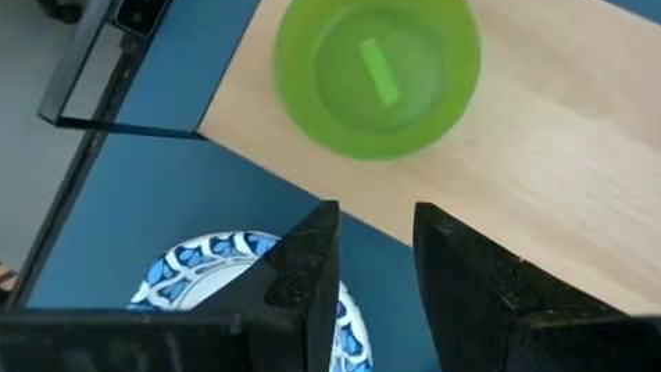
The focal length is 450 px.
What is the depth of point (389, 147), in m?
0.27
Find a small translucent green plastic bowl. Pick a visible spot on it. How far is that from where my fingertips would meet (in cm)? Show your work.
Where the fingertips would meet: pixel (378, 220), depth: about 10.9 cm
Small translucent green plastic bowl: pixel (378, 56), depth: about 30.2 cm
Ahead = object depth - fingertip depth = 30.2 - 10.9 = 19.3 cm
Right of the fingertips: about 1.9 cm
Down from the fingertips: about -7.8 cm
Distance = sqrt(ahead^2 + right^2 + down^2) = sqrt(19.3^2 + 1.9^2 + (-7.8)^2) = 20.9 cm
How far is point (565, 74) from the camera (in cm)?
29.2
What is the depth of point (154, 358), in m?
0.04
